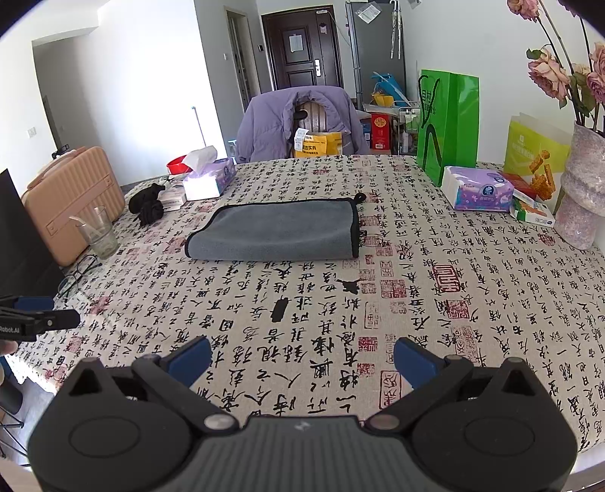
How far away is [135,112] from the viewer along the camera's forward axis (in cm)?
251.3

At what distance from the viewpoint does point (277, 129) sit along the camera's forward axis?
1102 millimetres

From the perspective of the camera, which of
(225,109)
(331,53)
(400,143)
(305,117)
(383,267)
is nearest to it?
(383,267)

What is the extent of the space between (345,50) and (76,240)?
185.75 inches

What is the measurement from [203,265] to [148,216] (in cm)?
28.7

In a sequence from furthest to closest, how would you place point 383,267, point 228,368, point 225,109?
point 225,109 > point 383,267 > point 228,368

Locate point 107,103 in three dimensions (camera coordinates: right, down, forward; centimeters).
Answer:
(-245.3, -212.5, 240.1)

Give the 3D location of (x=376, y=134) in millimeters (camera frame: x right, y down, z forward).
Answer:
(543, -1035, 1876)

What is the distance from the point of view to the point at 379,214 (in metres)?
0.52

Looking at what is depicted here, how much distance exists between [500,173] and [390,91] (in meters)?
2.12

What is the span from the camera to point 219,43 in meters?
2.29

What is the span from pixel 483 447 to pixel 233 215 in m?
0.56

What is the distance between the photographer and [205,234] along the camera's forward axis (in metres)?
0.48

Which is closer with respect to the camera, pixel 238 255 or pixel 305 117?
pixel 238 255

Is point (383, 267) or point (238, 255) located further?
point (238, 255)

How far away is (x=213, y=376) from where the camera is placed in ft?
1.00

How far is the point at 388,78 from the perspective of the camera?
2.09 metres

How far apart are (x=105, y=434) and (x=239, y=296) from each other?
36.1 cm

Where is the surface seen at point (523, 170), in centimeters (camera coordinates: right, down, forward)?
(55.5, -25.6, 51.1)

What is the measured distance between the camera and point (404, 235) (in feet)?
1.50

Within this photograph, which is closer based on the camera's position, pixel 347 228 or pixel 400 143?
pixel 347 228

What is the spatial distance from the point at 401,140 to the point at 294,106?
1256 millimetres

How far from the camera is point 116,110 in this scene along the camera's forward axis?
247.5cm
